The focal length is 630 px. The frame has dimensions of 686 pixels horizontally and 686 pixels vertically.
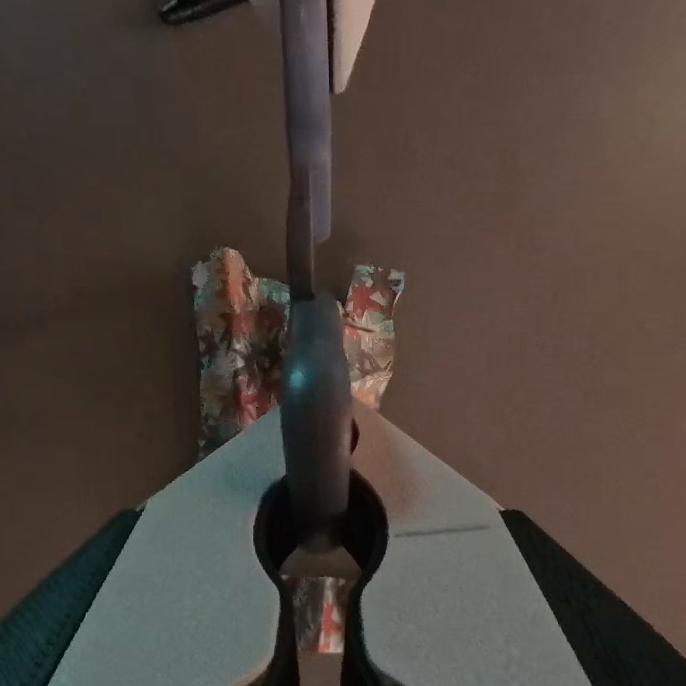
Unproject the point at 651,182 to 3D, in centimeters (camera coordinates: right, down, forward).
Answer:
(15.7, -7.6, 34.4)

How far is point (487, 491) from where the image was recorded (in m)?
0.277

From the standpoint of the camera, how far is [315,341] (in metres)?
0.104

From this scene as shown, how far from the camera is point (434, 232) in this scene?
31.8 cm

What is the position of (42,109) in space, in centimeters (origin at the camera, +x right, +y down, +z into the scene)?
(-14.2, -10.4, 31.3)

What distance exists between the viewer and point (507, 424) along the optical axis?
0.289 m

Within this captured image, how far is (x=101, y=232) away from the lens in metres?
0.296

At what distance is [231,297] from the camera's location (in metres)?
0.272

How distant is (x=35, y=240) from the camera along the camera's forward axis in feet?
0.952

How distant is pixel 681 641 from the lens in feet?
0.866

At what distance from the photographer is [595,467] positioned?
0.942 feet
